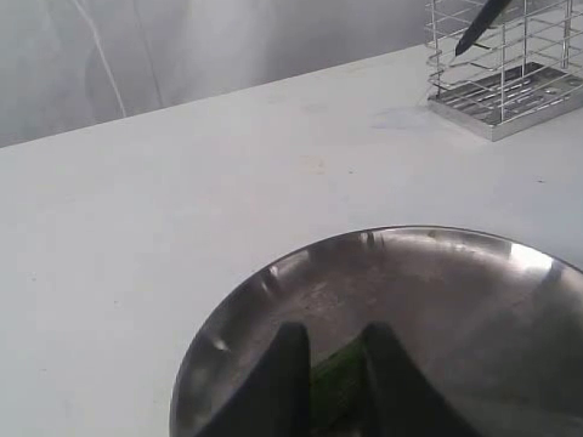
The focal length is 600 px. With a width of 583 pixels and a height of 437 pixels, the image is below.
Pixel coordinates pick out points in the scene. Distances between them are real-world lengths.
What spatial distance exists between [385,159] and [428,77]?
0.216m

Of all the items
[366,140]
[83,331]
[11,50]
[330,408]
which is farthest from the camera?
[11,50]

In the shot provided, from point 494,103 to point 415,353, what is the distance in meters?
0.359

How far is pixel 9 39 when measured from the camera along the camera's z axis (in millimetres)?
700

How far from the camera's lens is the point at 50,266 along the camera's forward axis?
46.1 cm

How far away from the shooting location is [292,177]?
0.533 m

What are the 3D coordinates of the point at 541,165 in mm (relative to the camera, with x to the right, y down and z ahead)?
(210, -44, 493)

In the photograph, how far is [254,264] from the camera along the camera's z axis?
0.428m

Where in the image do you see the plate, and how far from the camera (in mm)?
[547, 342], 327 mm

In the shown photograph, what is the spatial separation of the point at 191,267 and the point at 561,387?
0.833ft

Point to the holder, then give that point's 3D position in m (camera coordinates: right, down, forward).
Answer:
(516, 75), at (0.252, -0.160, 0.657)

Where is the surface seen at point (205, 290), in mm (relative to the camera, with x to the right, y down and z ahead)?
(-58, 49, 409)

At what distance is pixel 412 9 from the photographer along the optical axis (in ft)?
2.650

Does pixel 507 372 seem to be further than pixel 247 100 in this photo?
No

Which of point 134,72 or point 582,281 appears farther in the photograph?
point 134,72

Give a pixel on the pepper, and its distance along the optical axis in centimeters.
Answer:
[338,382], 31.0 centimeters

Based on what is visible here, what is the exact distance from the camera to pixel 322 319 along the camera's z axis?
14.27 inches

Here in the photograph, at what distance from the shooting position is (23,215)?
1.766ft

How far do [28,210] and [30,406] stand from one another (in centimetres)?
24.7

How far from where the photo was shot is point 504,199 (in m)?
0.456
